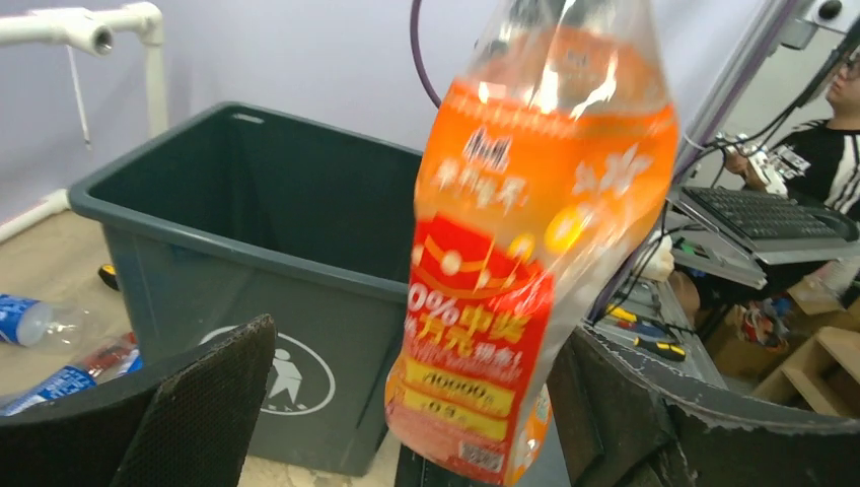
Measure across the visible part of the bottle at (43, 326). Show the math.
True size ≈ 6.0 cm
Edges: (40, 349), (48, 303)
Size in the image = √((48 − 40)² + (349 − 303)²) = 47 px
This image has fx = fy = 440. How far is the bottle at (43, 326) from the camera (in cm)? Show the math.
Distance = focal length × true size ÷ size in the image = 440 × 6.0 ÷ 47 = 56.2 cm
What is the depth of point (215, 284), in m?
0.350
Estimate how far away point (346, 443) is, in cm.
49.0
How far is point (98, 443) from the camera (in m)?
0.066
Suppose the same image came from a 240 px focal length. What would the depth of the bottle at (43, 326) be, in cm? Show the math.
Distance = focal length × true size ÷ size in the image = 240 × 6.0 ÷ 47 = 30.6 cm
